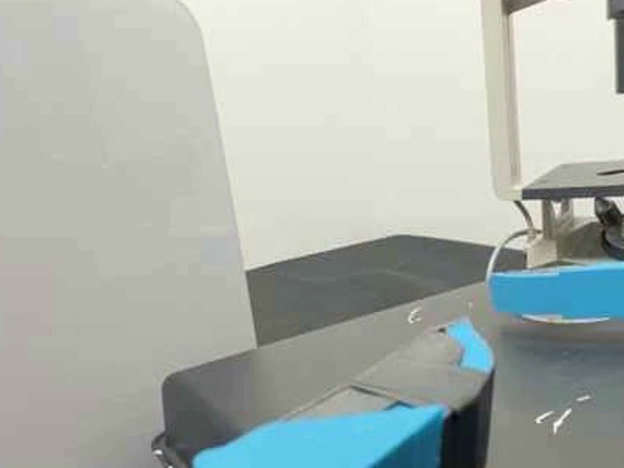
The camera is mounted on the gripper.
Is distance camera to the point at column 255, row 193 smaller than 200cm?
yes

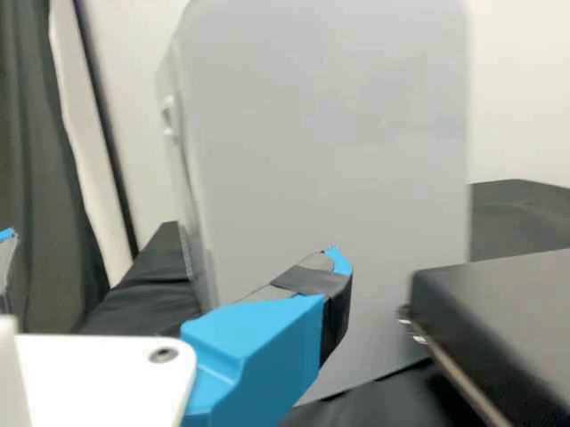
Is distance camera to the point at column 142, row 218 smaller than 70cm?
no

